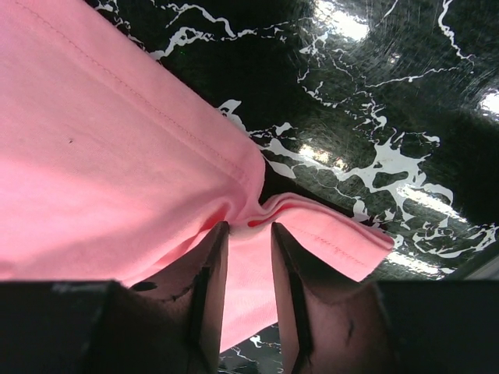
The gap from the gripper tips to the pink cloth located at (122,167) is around 7.2 centimeters.
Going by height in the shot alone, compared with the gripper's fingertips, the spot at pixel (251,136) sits higher.
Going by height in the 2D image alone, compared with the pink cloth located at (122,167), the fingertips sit lower.
